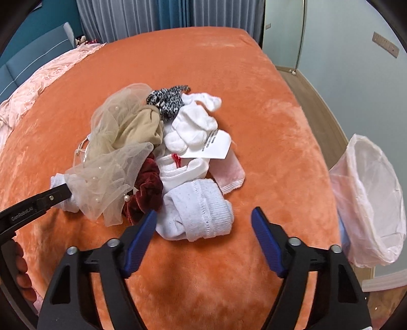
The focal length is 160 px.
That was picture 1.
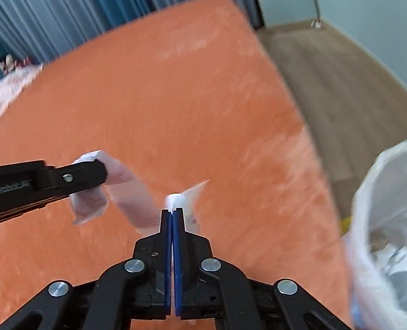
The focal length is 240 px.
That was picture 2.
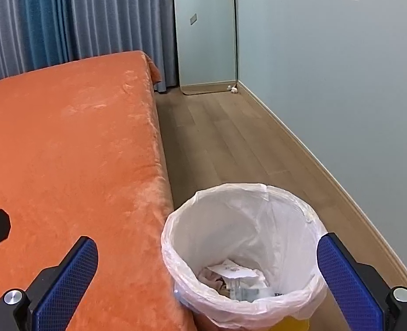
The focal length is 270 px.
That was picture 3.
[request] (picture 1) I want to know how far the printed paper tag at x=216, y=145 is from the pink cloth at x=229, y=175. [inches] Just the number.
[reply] 1.4
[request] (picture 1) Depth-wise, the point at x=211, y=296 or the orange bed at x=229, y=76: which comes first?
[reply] point at x=211, y=296
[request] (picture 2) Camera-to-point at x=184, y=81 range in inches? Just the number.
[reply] 21.2
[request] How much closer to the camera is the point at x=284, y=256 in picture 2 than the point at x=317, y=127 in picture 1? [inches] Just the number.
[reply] 27.5
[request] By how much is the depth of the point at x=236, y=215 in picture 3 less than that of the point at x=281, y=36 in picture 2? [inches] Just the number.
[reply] 44.0
